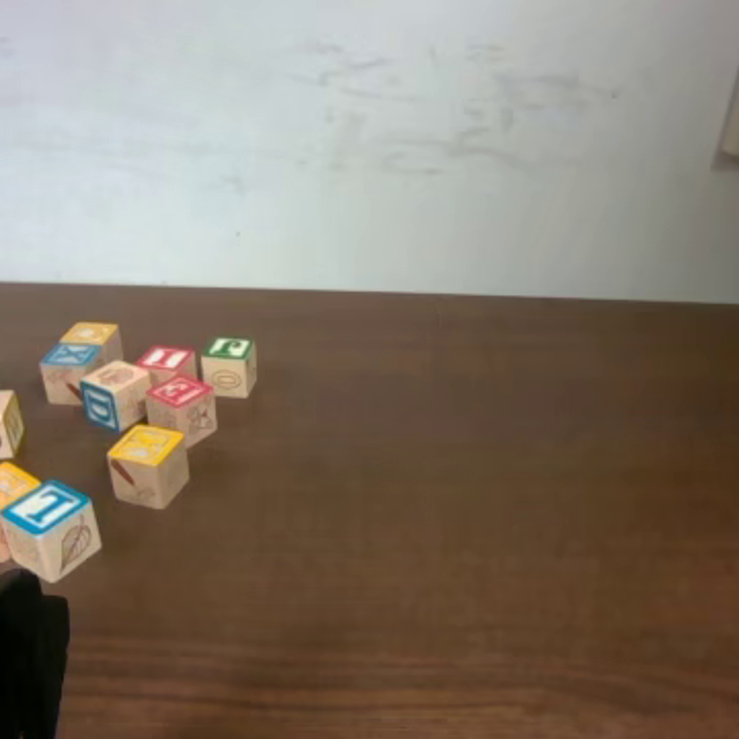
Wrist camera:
Relative distance to fingertips: is the red-faced cube at pixel 179,401 or the blue-faced cube at pixel 50,530 closer?
blue-faced cube

You're trying to reach the green-faced cube at pixel 228,360. Move left or right?
left

What forward advance puts the fingertips level with the green-faced cube at pixel 228,360? [m] Number only.
0.332

